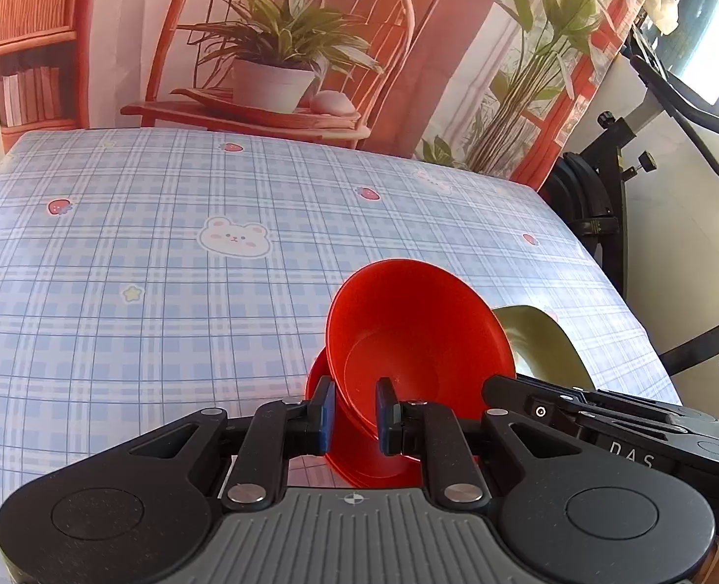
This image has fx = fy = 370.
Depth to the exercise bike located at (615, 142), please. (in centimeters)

70.2 cm.

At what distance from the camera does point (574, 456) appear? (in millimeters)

65 mm.

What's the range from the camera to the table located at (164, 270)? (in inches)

9.9 in.

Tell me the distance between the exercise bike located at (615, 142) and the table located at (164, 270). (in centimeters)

97.3 cm.

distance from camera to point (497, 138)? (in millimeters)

707 mm.

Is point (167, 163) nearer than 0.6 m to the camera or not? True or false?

True.

